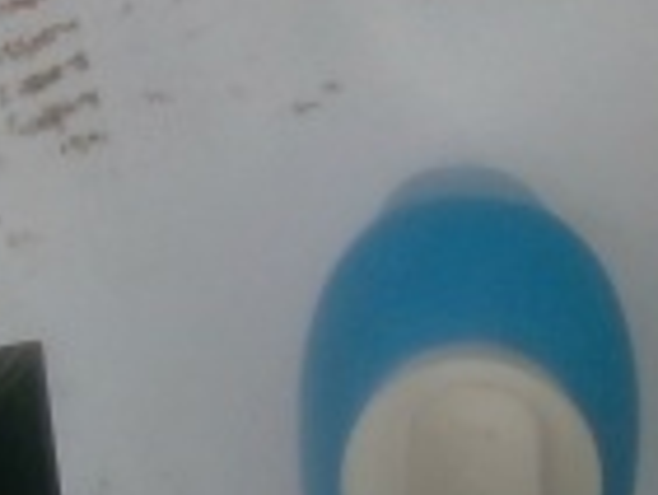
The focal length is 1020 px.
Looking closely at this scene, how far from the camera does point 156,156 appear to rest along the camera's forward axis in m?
0.313

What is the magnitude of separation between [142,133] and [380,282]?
0.592 ft

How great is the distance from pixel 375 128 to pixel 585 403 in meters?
0.188

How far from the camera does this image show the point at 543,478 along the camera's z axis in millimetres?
117

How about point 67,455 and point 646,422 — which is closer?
point 646,422

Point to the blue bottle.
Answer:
[469,441]

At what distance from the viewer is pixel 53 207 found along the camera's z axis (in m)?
0.318

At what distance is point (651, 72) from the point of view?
0.961 ft

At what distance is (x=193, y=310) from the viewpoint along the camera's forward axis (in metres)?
0.316

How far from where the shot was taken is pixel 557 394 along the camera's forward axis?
120mm

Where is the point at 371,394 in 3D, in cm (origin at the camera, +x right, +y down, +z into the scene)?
(0.5, 1.9, 12.6)

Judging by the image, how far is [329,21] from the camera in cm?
30.3

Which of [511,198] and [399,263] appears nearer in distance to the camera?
[399,263]

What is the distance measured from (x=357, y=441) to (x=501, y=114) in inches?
7.59

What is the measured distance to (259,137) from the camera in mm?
309

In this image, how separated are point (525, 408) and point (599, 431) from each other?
0.051 ft

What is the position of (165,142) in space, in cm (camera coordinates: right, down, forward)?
(-4.9, -3.1, 31.2)

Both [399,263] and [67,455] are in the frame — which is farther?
[67,455]
